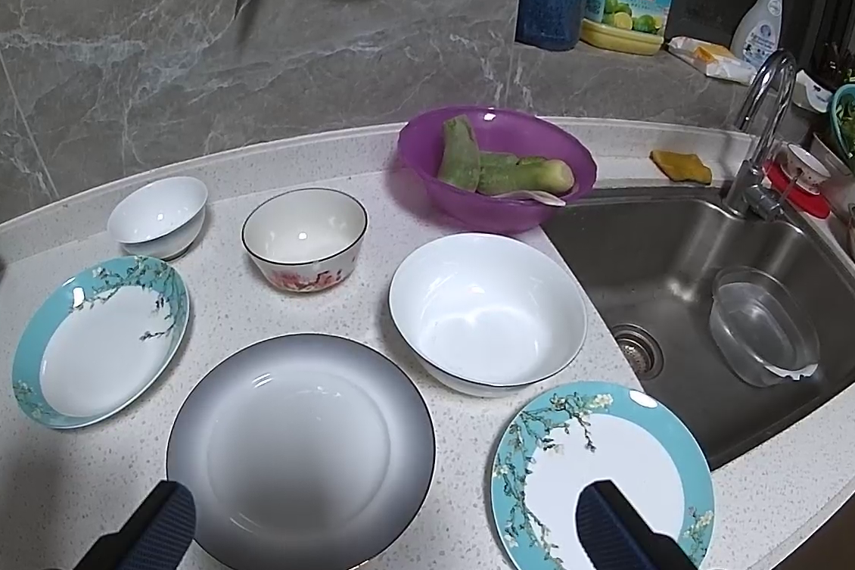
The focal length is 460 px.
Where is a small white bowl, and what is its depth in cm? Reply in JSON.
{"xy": [304, 235], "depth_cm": 46.7}
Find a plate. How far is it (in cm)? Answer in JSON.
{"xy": [304, 450], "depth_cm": 32.5}
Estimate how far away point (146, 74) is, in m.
0.38
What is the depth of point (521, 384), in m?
0.32
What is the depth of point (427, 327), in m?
0.39
